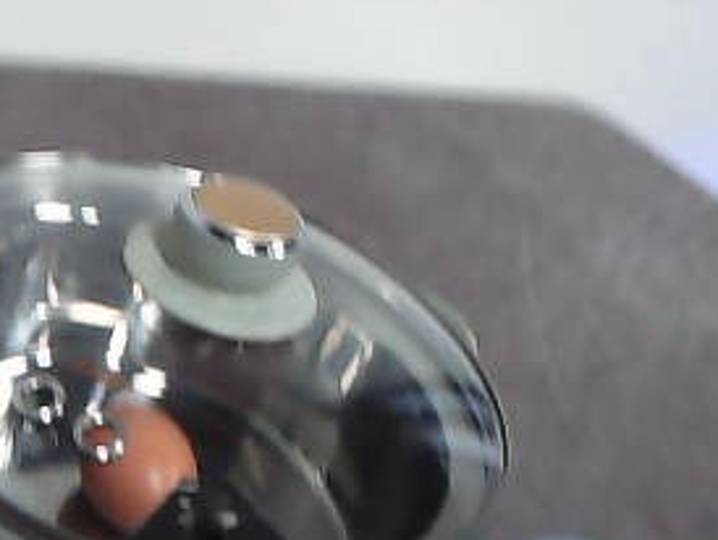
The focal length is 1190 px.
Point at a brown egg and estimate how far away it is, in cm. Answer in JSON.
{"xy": [137, 465], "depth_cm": 45.1}
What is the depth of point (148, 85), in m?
0.94
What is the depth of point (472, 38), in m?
1.12
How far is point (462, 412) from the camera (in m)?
0.46
